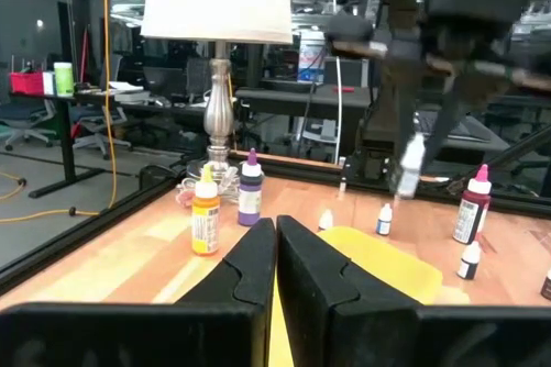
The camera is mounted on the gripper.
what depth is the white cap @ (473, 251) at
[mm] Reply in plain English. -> The white cap @ (473, 251) sits 435 mm from the camera.
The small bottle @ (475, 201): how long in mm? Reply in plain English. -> In real life, the small bottle @ (475, 201) is about 118 mm long.
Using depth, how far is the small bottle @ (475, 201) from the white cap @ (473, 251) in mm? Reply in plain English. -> The Euclidean distance from the small bottle @ (475, 201) to the white cap @ (473, 251) measures 102 mm.
